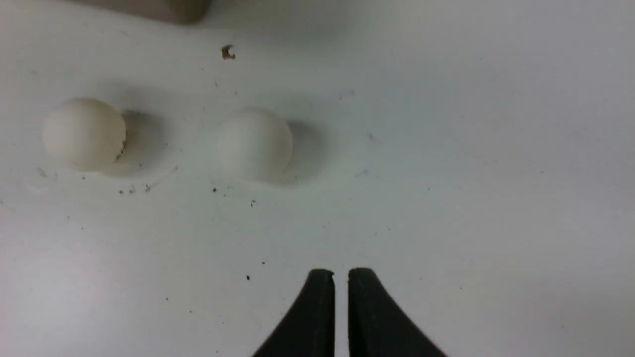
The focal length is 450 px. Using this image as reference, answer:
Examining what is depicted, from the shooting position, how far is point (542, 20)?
0.288 meters

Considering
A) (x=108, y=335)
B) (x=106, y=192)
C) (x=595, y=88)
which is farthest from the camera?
(x=595, y=88)

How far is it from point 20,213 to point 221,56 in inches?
5.62

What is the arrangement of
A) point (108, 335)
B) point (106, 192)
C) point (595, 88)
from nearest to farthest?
point (108, 335) → point (106, 192) → point (595, 88)

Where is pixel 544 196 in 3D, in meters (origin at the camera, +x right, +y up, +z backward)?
(0.123, -0.005, -0.255)

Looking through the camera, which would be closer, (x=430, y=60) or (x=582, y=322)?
(x=582, y=322)

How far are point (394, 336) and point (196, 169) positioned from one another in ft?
0.647

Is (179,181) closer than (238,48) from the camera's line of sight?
Yes

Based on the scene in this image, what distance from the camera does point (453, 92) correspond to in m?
0.272

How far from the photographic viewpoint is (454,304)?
0.238m

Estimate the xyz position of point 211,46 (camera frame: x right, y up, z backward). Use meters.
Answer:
(-0.071, 0.086, -0.278)

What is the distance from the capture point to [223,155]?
9.01 inches

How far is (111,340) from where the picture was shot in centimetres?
23.0

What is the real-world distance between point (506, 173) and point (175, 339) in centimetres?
20.1

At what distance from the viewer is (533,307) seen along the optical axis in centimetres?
23.9

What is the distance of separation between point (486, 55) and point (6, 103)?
29.0 centimetres

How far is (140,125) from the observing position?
10.33 inches

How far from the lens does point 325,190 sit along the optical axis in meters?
0.254

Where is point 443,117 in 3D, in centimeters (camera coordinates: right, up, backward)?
(6.9, 4.1, -26.8)

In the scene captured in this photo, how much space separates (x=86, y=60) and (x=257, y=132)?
132mm

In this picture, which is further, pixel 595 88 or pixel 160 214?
pixel 595 88

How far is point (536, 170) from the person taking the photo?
25.9cm

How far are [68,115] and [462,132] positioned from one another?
0.211 metres
